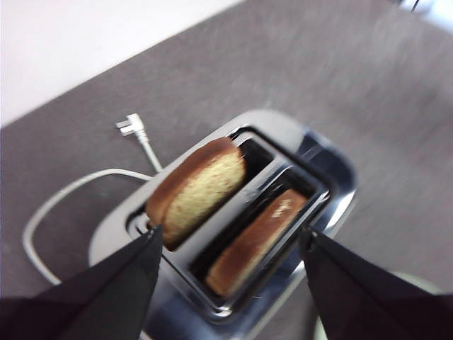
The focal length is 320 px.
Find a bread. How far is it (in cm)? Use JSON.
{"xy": [239, 258], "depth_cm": 25.3}
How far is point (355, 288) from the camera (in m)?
0.09
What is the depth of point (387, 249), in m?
0.47
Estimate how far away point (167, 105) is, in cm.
60.6
